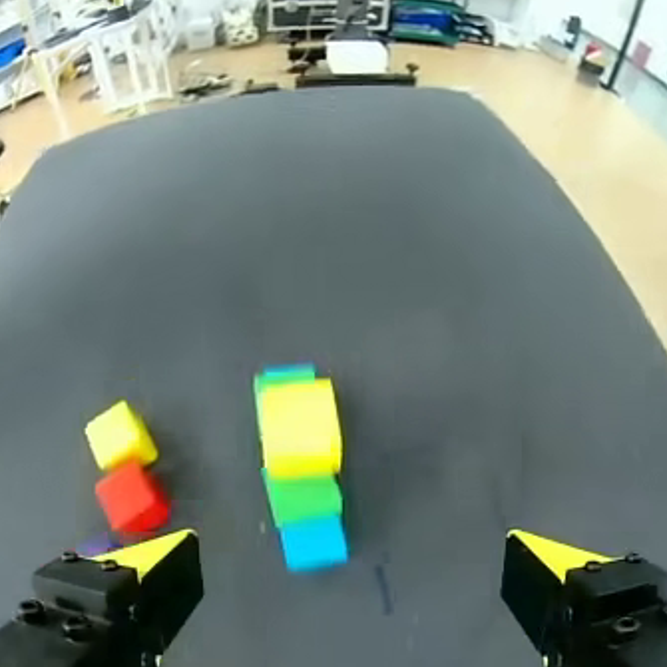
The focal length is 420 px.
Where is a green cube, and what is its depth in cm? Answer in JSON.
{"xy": [303, 498], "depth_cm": 17.9}
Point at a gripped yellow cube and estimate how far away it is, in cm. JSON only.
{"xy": [299, 413], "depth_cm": 16.6}
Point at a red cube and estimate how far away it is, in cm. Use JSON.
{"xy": [136, 504], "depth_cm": 19.7}
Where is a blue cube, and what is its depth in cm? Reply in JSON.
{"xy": [311, 542], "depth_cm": 19.8}
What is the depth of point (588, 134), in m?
2.103
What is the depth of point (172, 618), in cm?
8.0
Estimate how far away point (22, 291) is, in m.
0.292
